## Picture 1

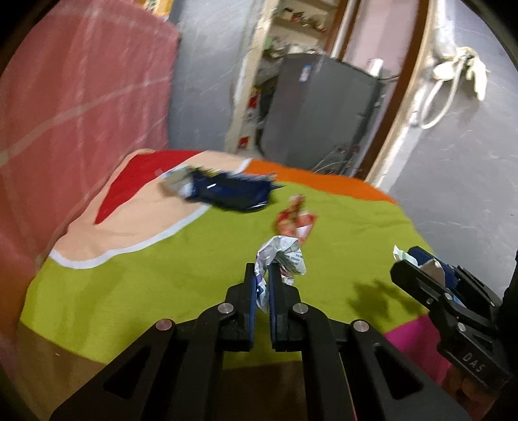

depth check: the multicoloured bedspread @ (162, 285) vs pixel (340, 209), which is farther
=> pixel (340, 209)
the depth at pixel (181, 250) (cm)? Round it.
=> 15
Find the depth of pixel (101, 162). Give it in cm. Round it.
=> 19
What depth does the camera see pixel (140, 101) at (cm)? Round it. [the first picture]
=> 26
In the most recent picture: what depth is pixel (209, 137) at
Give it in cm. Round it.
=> 61
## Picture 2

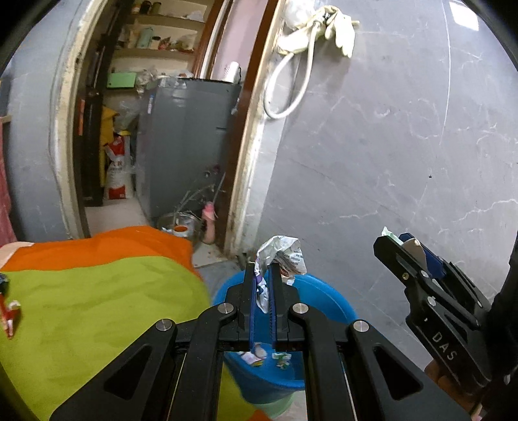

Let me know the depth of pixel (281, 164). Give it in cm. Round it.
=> 82
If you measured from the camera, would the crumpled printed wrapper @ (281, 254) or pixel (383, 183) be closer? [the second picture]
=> crumpled printed wrapper @ (281, 254)
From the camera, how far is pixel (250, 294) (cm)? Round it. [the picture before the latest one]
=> 9
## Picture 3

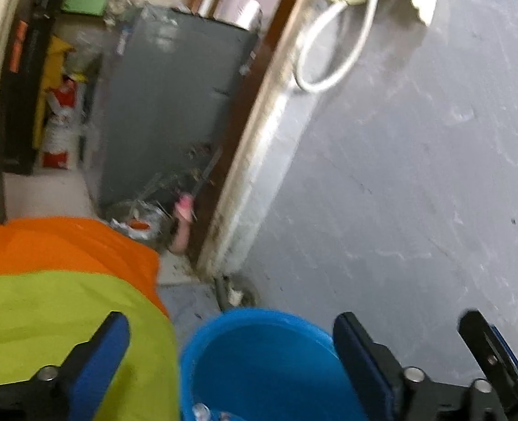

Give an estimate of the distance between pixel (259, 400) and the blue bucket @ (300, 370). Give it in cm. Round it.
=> 12
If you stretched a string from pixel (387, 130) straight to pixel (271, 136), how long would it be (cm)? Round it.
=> 33
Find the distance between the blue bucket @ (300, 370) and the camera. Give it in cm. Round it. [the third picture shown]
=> 38
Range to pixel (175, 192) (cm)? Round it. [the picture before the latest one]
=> 103
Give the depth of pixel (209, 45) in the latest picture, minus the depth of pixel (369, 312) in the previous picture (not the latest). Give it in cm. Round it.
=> 32
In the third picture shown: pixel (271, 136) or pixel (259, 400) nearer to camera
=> pixel (259, 400)
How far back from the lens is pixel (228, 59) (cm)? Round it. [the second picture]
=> 111
